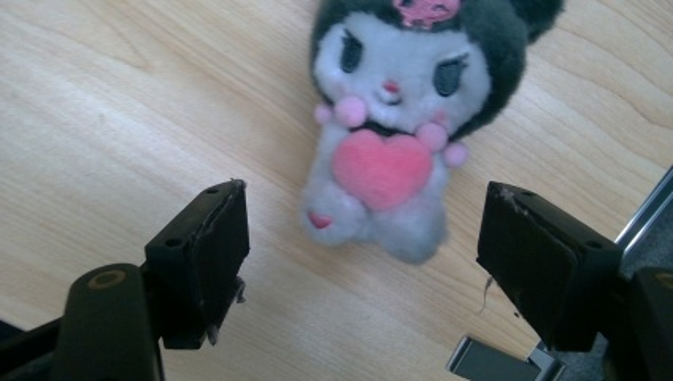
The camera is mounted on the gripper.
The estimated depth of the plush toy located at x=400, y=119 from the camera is 112 mm.
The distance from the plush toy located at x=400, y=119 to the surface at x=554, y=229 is 56 mm.
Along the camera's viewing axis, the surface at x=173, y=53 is 142 mm out.
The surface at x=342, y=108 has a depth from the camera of 113 mm.
